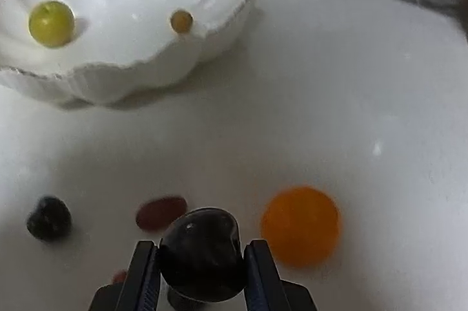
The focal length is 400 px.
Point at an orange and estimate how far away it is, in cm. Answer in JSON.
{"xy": [301, 224], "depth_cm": 20.2}
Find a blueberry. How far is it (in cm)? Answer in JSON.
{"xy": [50, 221], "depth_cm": 23.1}
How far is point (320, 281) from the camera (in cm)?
21.1
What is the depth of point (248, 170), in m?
0.27
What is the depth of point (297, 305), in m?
0.09
